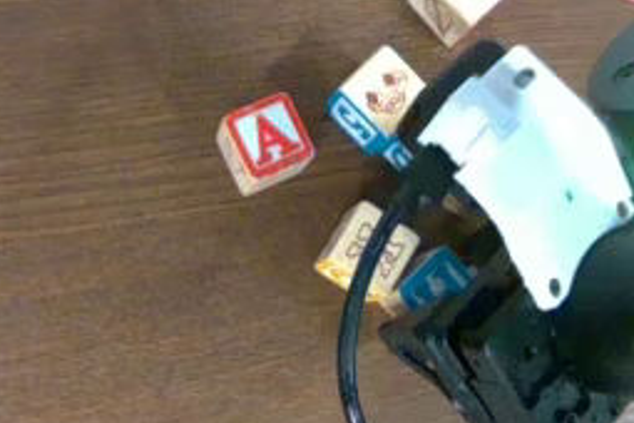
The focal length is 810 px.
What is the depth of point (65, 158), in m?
0.349
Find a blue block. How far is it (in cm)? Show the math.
Location: (371, 138)
Endpoints: (331, 100), (383, 149)
Span in the image = sqrt((383 - 331)^2 + (149 - 100)^2) = 71 px
True span ≈ 3.2 cm
Distance from the camera = focal length * true span / span in the image = 810 * 3.2 / 71 = 36.5 cm
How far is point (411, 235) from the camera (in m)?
0.346
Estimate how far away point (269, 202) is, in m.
0.367
